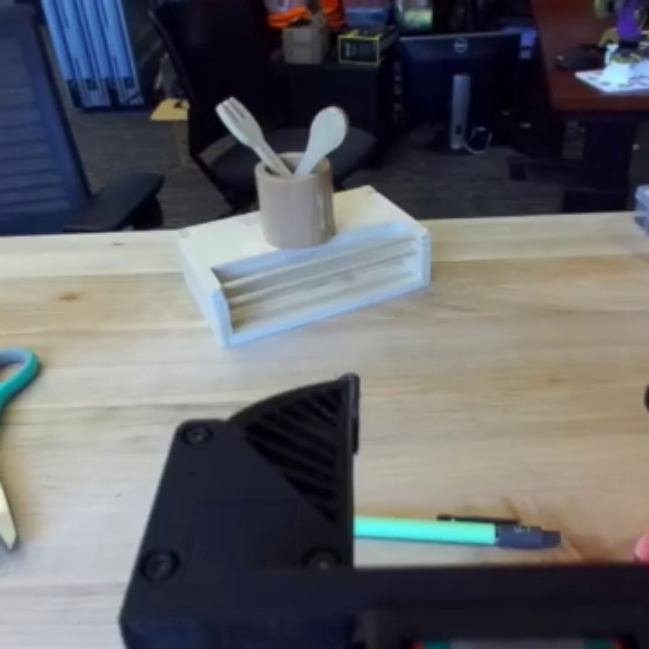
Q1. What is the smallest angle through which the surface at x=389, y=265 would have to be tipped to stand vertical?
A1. around 16 deg

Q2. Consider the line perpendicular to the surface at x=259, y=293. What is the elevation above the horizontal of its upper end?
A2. around 4 deg

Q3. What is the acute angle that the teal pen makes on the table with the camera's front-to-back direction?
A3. around 80 deg

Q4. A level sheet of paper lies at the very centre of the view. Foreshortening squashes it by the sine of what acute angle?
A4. around 34 deg

